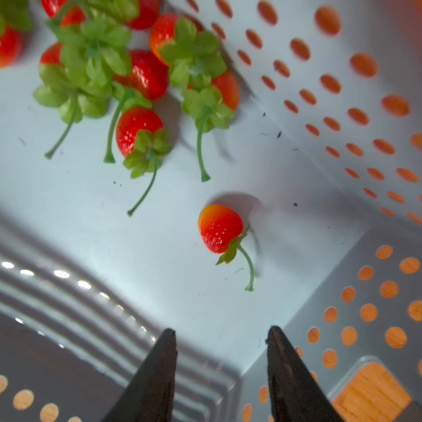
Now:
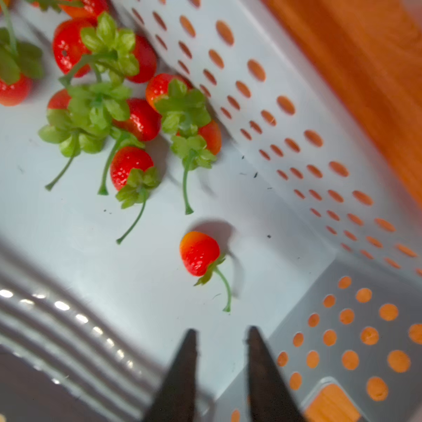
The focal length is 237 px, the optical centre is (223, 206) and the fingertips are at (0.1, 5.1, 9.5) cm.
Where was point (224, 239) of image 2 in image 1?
[246, 212]
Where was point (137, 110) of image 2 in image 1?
[140, 61]
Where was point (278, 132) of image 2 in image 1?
[309, 70]
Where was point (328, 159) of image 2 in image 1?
[381, 94]
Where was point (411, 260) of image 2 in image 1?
out of view
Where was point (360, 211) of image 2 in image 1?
[417, 162]
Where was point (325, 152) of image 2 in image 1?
[378, 84]
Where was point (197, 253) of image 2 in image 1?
[218, 228]
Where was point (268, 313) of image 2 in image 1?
[295, 289]
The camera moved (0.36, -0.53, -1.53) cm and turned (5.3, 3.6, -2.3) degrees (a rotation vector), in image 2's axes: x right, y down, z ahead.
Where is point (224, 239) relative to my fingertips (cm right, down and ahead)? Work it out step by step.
Same point in image 1: (246, 212)
Lens distortion: small
With the camera's turn undone = (246, 212) rotated by (-5.3, -3.6, 2.3) degrees = (230, 235)
Shift in x = 230 − 224 = 6 px, too small to triangulate
Depth ≈ 15.5 cm
Right of the camera ≈ 0.0 cm
Down from the camera ≈ 2.0 cm
From the fingertips = (right, down, depth) − fingertips = (0.0, 2.0, 15.5) − (0.1, 5.1, 9.5) = (-0.1, -3.1, 6.0) cm
If I closed now, would that point be between the fingertips? no
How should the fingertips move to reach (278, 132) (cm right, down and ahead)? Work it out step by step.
Same point in image 1: (309, 70)
Lens distortion: small
With the camera's turn undone = (309, 70) rotated by (-5.3, -3.6, 2.3) degrees = (294, 103)
Shift in y = 103 − 132 = -29 px
Pixels from centre = 103 − 206 = -103 px
Depth = (focal length × move down − pixels from centre × move ahead) / shift = (237 × (-0.53) − (-103) × (-1.53)) / (-29) = (-125.61 − 157.59) / (-29) = -283.2 / (-29) = 9.8 cm
Right of the camera ≈ 2.3 cm
Down from the camera ≈ -2.9 cm
From the fingertips = (right, down, depth) − fingertips = (2.3, -2.9, 9.8) − (0.1, 5.1, 9.5) = (2.2, -8.0, 0.3) cm
If I closed now, would that point be between the fingertips? no
